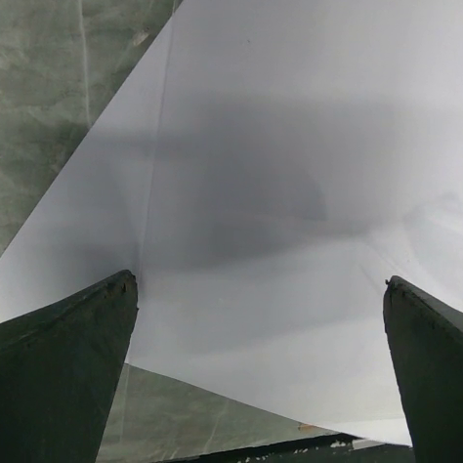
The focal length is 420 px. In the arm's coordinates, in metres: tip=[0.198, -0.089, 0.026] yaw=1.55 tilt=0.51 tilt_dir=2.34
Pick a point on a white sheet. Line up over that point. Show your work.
White sheet: at (343, 140)
Spot straight below the gripper: (243, 252)
Offset right in the image: about 0.038 m
Offset up in the image: about 0.042 m
Image right, in the arm's axes = (cos(yaw), sin(yaw)) = (cos(1.55), sin(1.55)) = (0.021, 1.000)
Image up, in the arm's axes = (-sin(yaw), cos(yaw)) = (-1.000, 0.021)
Move = offset right * image right + offset up * image up = 0.038 * (0.021, 1.000) + 0.042 * (-1.000, 0.021) = (-0.041, 0.039) m
Target = tip + move = (0.198, -0.089) + (-0.041, 0.039) = (0.157, -0.050) m
Length of the move = sqrt((-0.041)^2 + 0.039^2) = 0.057 m
Lined up before moving (within 0.02 m)? 0.057 >= 0.02, so no
